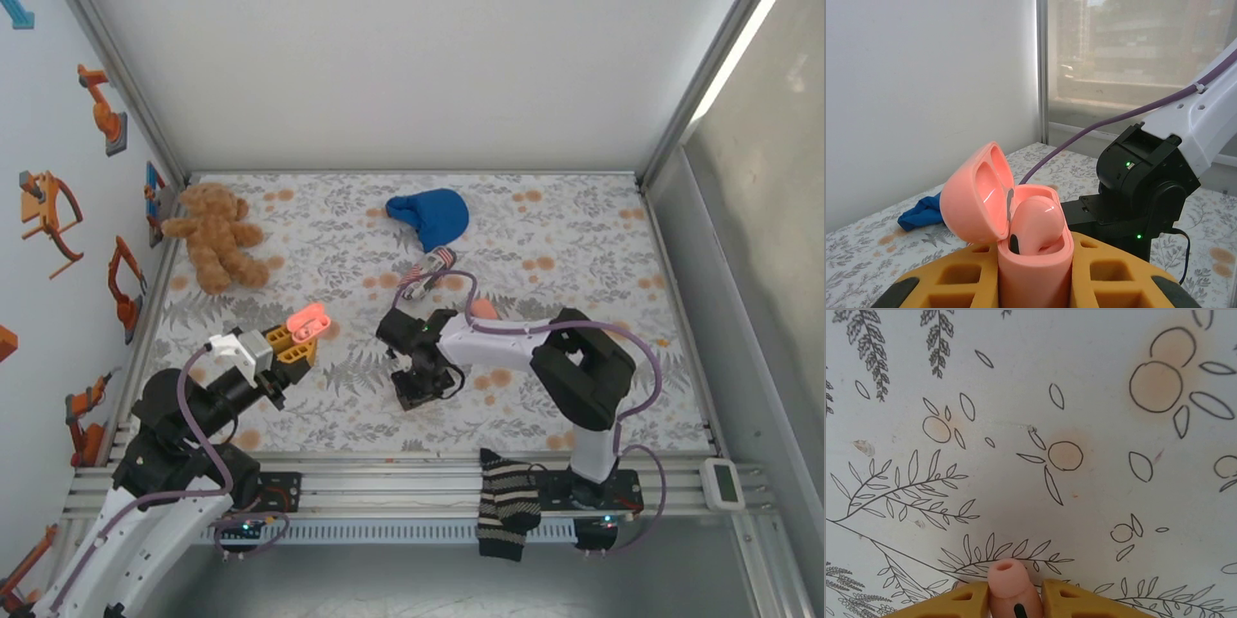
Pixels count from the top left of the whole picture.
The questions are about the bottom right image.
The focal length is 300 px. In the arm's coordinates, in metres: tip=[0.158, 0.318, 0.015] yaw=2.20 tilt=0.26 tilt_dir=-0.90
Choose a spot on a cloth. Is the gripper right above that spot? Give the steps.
Cloth: at (1073, 399)
Where the gripper would land: (1015, 595)
Gap right in the image ≈ 0.013 m
Gap up in the image ≈ 0.060 m
Image right, in the arm's axes = (cos(yaw), sin(yaw)) = (cos(2.20), sin(2.20)) = (-0.589, 0.808)
Image up, in the arm's axes = (-sin(yaw), cos(yaw)) = (-0.808, -0.589)
Move = gap right × image right + gap up × image up = 0.013 × (-0.589, 0.808) + 0.060 × (-0.808, -0.589) = (-0.056, -0.025) m
New position = tip + move = (0.158, 0.318) + (-0.056, -0.025) = (0.102, 0.293) m
Length of the move = √((-0.056)² + (-0.025)²) = 0.061 m
Lined up (within 0.02 m)? 0.061 ≥ 0.02, so no
